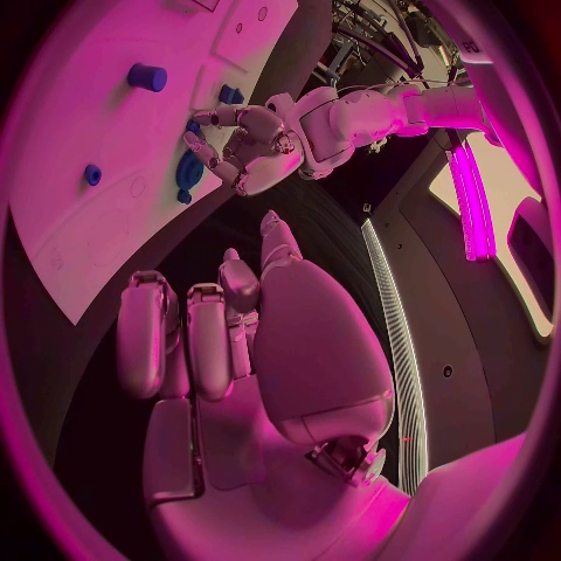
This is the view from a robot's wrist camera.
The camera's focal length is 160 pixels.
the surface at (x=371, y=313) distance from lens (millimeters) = 1472
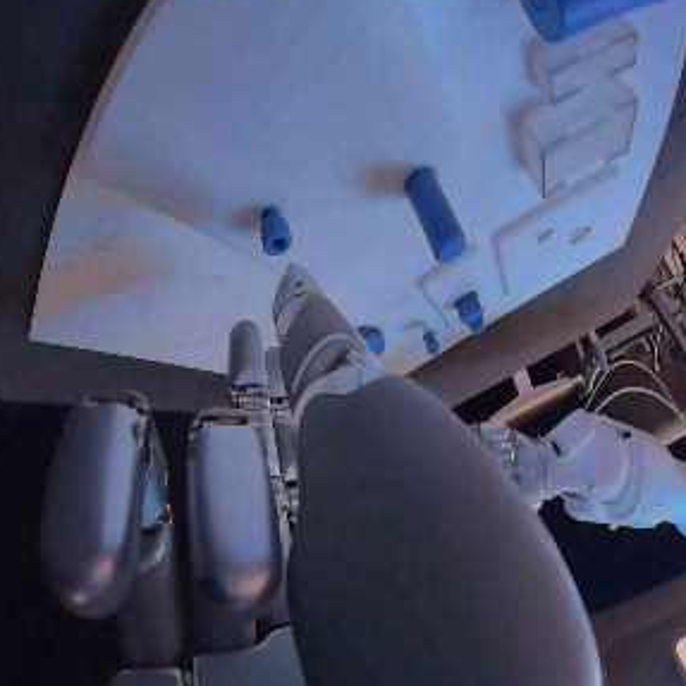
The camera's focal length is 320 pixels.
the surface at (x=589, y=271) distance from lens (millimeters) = 341
